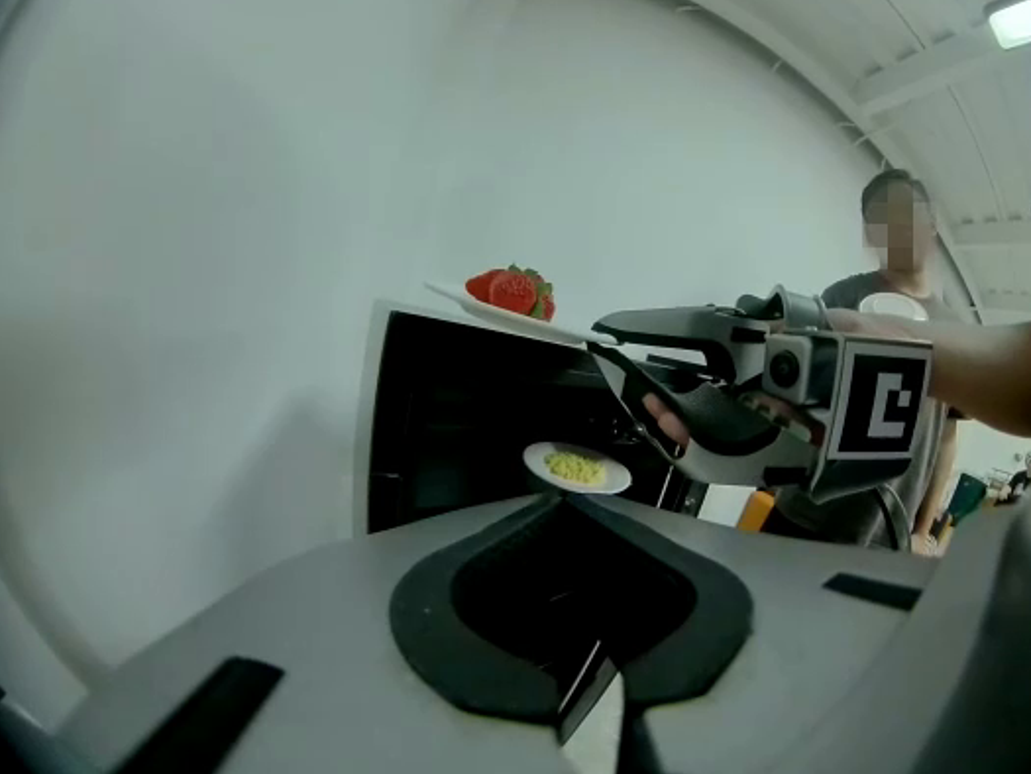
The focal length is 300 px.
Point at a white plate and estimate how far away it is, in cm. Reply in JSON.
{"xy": [617, 474], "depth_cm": 39.6}
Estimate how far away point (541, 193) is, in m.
0.913
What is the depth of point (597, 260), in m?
0.982
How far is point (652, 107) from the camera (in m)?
0.940
